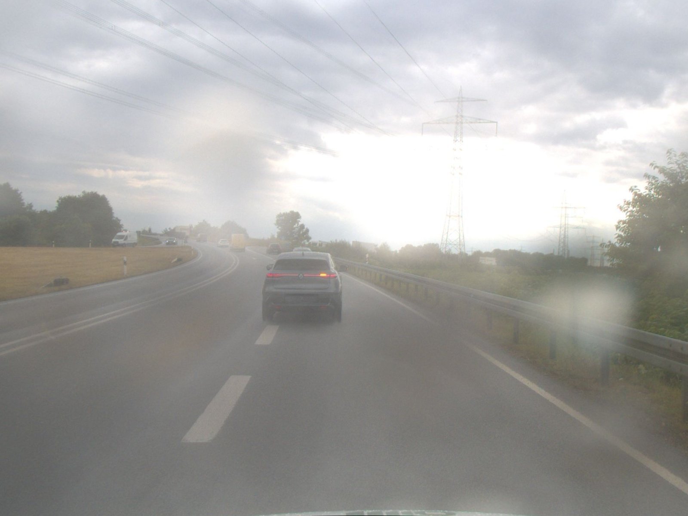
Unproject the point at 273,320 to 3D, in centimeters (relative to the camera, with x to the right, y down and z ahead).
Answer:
(-142, 120, 1405)

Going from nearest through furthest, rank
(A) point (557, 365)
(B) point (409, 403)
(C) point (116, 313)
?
(B) point (409, 403) → (A) point (557, 365) → (C) point (116, 313)

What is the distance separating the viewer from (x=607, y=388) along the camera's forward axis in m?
8.09

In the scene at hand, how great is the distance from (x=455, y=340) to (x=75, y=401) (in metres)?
6.99

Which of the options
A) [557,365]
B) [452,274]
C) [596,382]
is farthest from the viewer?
[452,274]

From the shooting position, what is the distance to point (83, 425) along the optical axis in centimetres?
639

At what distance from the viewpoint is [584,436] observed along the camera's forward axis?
232 inches

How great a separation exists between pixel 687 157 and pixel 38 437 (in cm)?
1472

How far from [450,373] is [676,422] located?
9.91ft

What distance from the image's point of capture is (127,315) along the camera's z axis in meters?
17.1

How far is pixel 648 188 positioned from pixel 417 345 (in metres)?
8.09

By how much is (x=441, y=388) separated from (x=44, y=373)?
16.6 ft

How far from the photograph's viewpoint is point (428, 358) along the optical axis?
403 inches

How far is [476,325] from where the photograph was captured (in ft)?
50.2

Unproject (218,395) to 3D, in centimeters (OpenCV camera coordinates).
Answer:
(-140, 147, 780)

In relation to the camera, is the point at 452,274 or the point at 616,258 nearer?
the point at 616,258

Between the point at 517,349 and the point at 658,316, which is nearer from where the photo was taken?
the point at 517,349

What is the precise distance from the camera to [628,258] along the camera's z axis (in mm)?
15950

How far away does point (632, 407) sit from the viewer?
706 cm

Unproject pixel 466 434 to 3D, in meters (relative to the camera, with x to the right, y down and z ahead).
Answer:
(1.06, 1.45, 5.99)

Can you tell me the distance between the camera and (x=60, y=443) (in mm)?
5761

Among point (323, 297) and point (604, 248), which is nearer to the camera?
point (323, 297)

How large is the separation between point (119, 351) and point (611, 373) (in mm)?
7254
